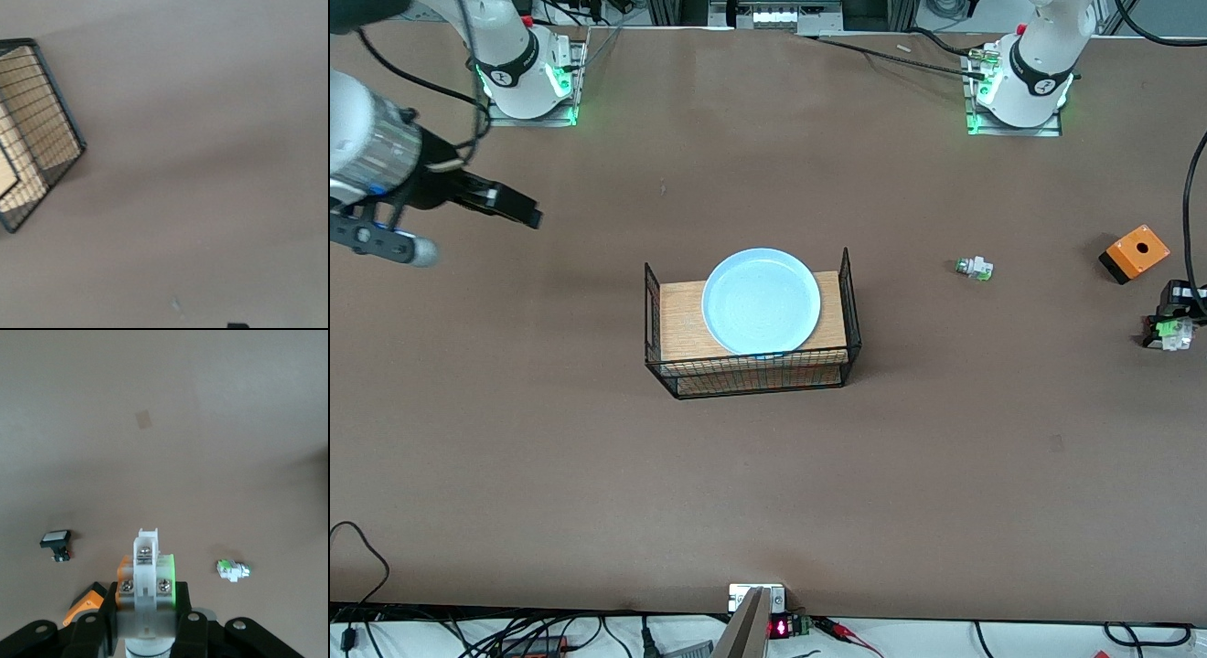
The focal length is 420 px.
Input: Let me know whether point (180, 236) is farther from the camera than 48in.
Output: No.
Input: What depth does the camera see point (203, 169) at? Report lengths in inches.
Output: 22.2in.
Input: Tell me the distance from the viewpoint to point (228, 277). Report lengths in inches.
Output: 24.2in.
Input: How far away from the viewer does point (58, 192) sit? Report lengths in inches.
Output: 23.2in.
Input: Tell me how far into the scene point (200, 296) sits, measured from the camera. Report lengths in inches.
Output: 24.8in.
